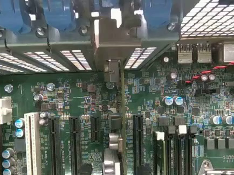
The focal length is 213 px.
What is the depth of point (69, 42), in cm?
10.0
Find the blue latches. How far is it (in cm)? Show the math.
Pixel: (57, 8)
Edge pixels: (44, 12), (73, 8)
Apparent size = √((73 - 44)² + (12 - 8)²) = 29 px
True size ≈ 1.2 cm
Distance from the camera = focal length × true size / apparent size = 213 × 1.2 / 29 = 8.8 cm
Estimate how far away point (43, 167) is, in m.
0.211
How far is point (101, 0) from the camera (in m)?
0.091
